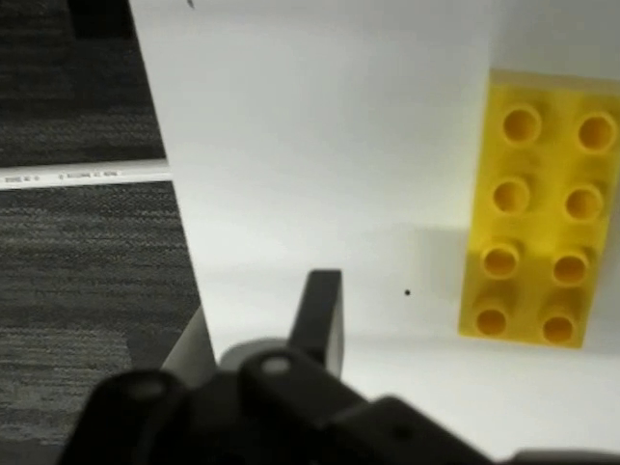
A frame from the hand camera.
> Is the spot at pixel <5, 246> nearer the camera than the spot at pixel <593, 353>, or is it the reverse?
The spot at pixel <593, 353>
> Tell me the distance from the viewpoint to the spot at pixel <501, 33>. (Unit: millimetres) No need to be exact.
165 mm
> What is the distance between the camera and the spot at pixel <53, 451>? (Unit: millimetres) No need to be exact.
1421 mm
> Give the depth of the spot at pixel <348, 90> relative to the camera. (Unit: millimetres) No need to be exact.
179 mm
